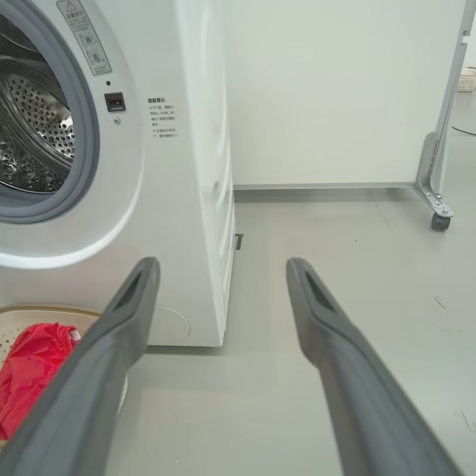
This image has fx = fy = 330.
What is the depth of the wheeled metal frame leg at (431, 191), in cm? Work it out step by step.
Real span: about 23.9 cm
Opposite edges: (423, 146), (439, 230)
Span in pixels = sqrt((439 - 423)^2 + (230 - 146)^2) = 86 px
Depth = focal length * real span / span in pixels = 330 * 23.9 / 86 = 91.7 cm
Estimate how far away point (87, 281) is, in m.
0.512
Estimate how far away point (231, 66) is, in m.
0.820
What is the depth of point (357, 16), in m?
0.714
